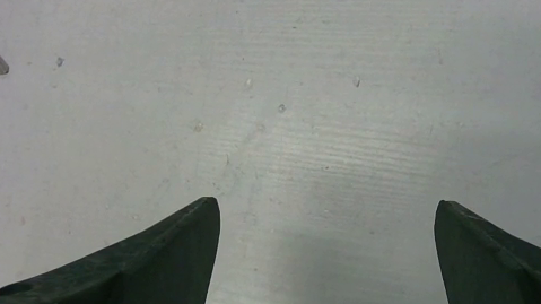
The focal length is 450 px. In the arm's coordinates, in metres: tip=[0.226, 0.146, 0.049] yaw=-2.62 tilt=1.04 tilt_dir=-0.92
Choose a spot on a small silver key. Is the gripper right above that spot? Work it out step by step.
Small silver key: at (0, 62)
Spot straight below the gripper: (353, 214)
Error right in the picture ≈ -0.203 m
Error up in the picture ≈ 0.086 m
Picture right, in the arm's axes = (cos(yaw), sin(yaw)) = (cos(-2.62), sin(-2.62)) = (-0.867, -0.498)
Picture up, in the arm's axes = (-sin(yaw), cos(yaw)) = (0.498, -0.867)
Move = error right × picture right + error up × picture up = -0.203 × (-0.867, -0.498) + 0.086 × (0.498, -0.867) = (0.219, 0.027) m
Target = tip + move = (0.226, 0.146) + (0.219, 0.027) = (0.445, 0.173) m
Length of the move = √(0.219² + 0.027²) = 0.221 m
Lined up (within 0.02 m)? 0.221 ≥ 0.02, so no
